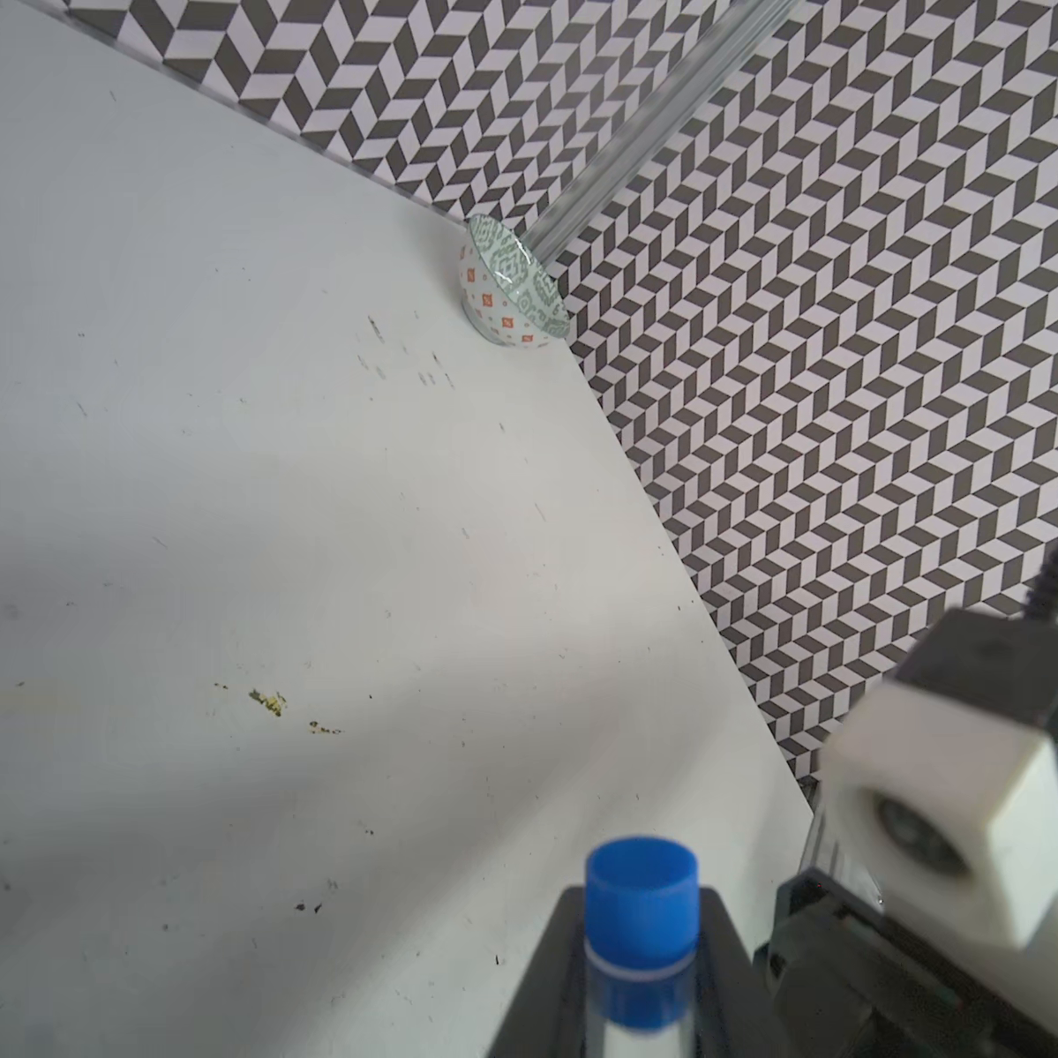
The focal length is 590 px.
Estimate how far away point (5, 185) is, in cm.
26.7
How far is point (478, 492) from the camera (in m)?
0.444
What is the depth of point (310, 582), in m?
0.296
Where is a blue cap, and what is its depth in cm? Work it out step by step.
Pixel: (641, 872)
Edges: (585, 904), (699, 904)
Size in the image = 699 − 585 = 114 px
Actual size ≈ 1.5 cm
Distance = focal length × actual size ÷ size in the image = 590 × 1.5 ÷ 114 = 7.8 cm
